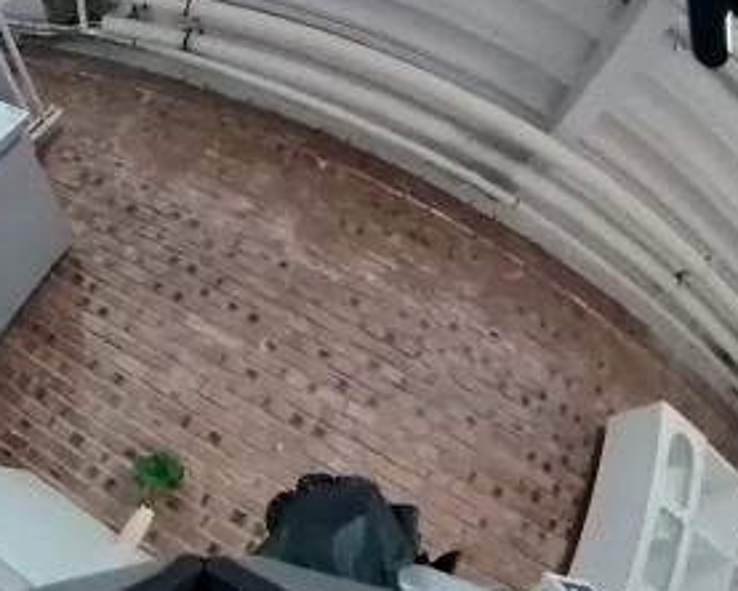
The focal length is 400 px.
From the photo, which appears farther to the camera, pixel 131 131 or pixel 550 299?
pixel 550 299

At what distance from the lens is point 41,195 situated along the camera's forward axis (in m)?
0.896

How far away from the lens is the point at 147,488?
869 millimetres

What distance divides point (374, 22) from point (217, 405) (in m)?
1.764

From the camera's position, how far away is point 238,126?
1732 millimetres

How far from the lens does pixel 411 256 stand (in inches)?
66.45

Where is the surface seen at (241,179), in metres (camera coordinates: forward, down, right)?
(1.588, -0.484, -0.488)

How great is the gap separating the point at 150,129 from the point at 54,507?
1.586 metres

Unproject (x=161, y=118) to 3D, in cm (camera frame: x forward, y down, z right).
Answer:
(162.5, -84.6, -86.7)

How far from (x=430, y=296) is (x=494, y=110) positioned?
72.6 centimetres

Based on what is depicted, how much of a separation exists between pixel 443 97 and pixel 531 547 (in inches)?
63.35

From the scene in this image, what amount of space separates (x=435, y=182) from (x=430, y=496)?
4.352ft

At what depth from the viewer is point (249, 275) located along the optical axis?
1397 mm

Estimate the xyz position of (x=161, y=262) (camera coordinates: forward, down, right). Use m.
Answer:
(1.301, -0.138, -0.712)

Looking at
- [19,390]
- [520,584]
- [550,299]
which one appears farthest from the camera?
[550,299]

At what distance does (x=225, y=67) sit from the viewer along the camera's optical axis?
63.45 inches

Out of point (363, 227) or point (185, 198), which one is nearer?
point (185, 198)

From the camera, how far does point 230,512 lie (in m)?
1.024

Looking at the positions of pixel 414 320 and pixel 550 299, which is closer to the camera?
pixel 414 320

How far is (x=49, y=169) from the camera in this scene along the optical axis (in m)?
1.315

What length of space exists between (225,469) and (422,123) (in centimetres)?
148.2

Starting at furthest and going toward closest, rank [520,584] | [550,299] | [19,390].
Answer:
1. [550,299]
2. [520,584]
3. [19,390]

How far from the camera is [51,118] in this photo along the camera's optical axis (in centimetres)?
133.7
